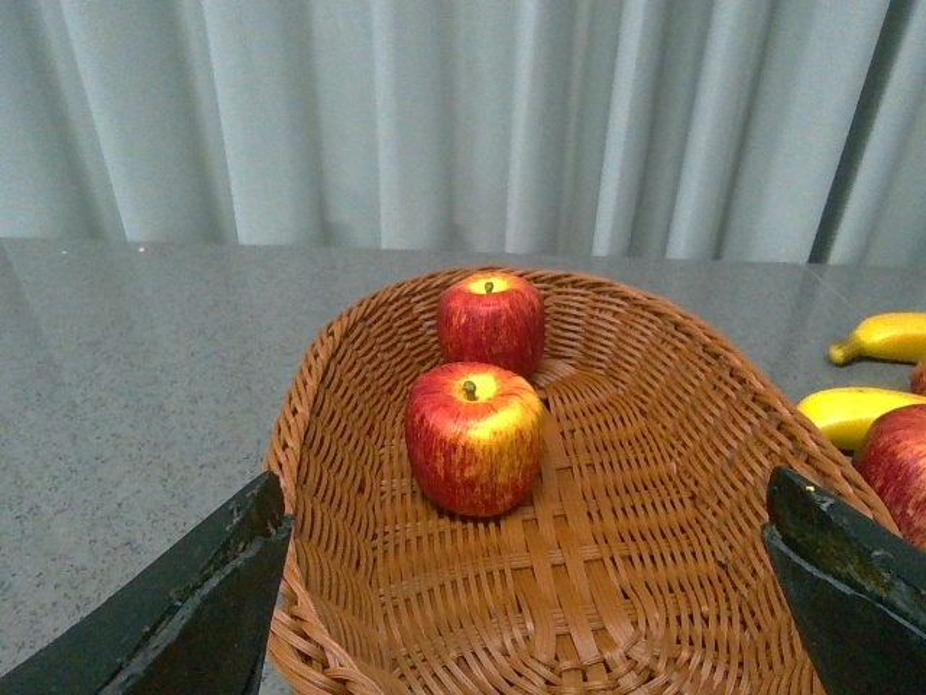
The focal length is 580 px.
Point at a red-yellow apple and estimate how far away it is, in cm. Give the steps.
Pixel: (473, 413)
Edges: (470, 516), (476, 364)
Size in pixels = sqrt((476 - 470)^2 + (516 - 364)^2) = 152 px
Physical size ≈ 7.4 cm
Distance from the camera = focal length * physical size / size in pixels = 580 * 7.4 / 152 = 28.2 cm
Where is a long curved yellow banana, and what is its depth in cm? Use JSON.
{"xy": [886, 336], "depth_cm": 43.5}
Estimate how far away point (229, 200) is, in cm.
68.6
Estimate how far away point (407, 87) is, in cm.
57.0
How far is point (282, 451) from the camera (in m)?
0.25
